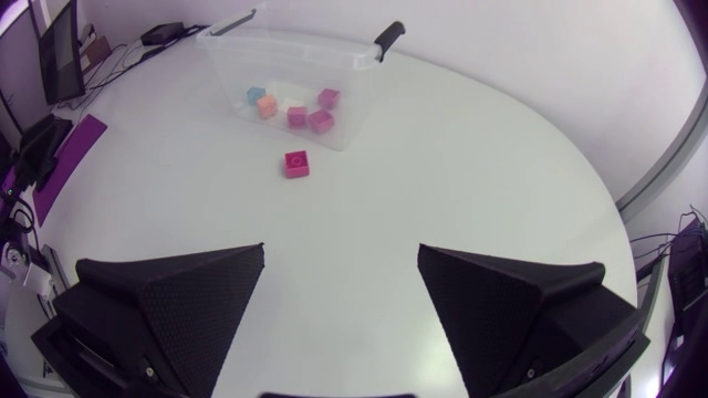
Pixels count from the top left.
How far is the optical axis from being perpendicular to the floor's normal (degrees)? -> 59
